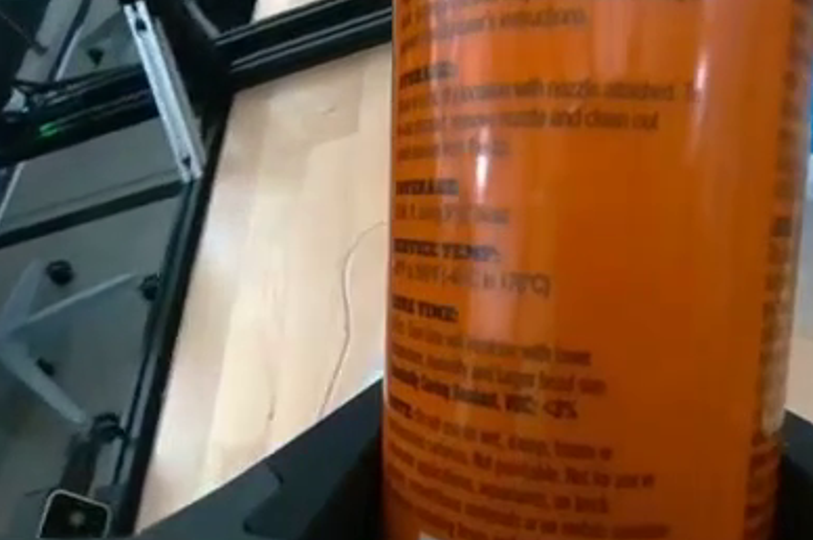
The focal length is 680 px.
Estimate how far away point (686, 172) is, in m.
0.06
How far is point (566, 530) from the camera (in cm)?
6.5
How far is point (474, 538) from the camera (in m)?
0.07
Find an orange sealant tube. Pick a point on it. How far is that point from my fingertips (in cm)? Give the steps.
Where the fingertips would meet: at (559, 430), depth ≈ 10.9 cm
Orange sealant tube: at (606, 51), depth ≈ 6.1 cm
Forward = object depth − fingertip depth = 6.1 − 10.9 = -4.8 cm
Right of the fingertips ≈ 0.0 cm
Down from the fingertips ≈ -4.2 cm
Straight-line distance = √(forward² + right² + down²) = √((-4.8)² + 0.0² + (-4.2)²) = 6.4 cm
